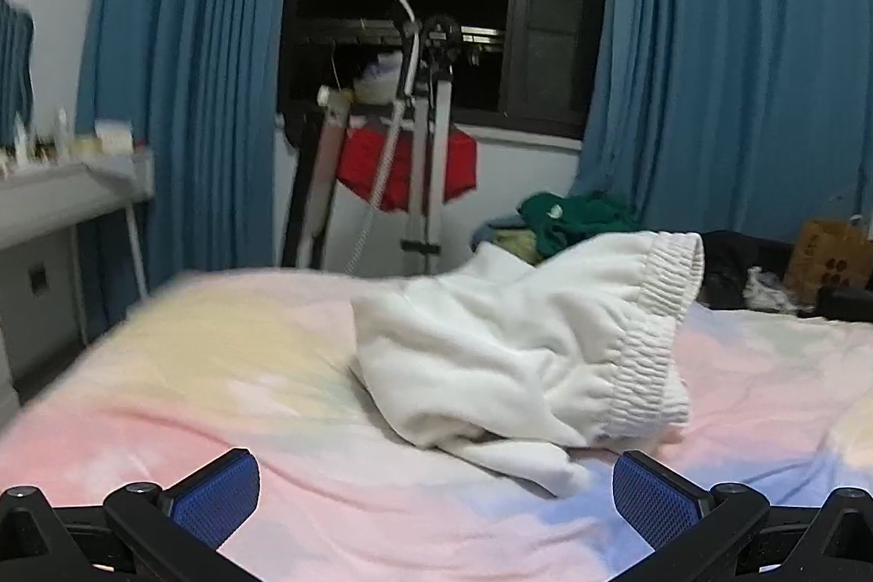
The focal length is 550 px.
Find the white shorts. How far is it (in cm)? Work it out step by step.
Position in the image: (529, 359)
Opposite edges: (354, 373), (674, 361)
Size in the image = √((674 − 354)² + (373 − 361)²) = 320 px
Physical size ≈ 28.4 cm
Distance from the camera = focal length × physical size ÷ size in the image = 550 × 28.4 ÷ 320 = 48.8 cm
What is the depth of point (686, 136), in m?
1.73
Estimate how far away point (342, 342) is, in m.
0.62
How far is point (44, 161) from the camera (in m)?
1.33
